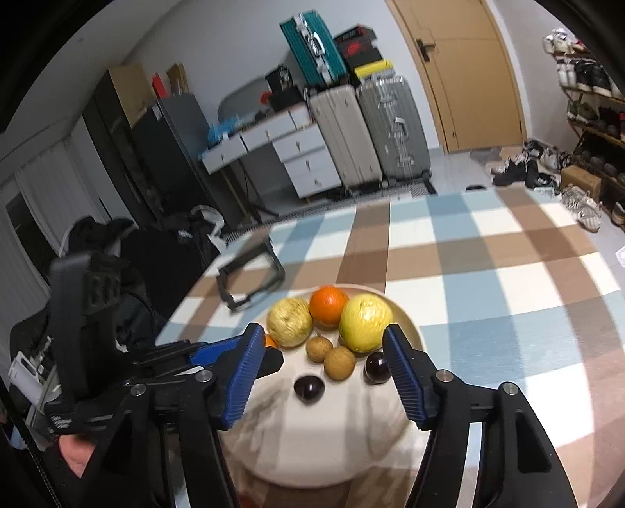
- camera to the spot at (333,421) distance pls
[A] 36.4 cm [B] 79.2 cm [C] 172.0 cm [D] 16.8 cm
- D
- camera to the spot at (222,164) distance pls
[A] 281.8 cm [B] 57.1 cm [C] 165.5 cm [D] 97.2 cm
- C
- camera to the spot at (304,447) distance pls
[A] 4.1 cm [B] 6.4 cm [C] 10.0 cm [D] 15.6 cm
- D
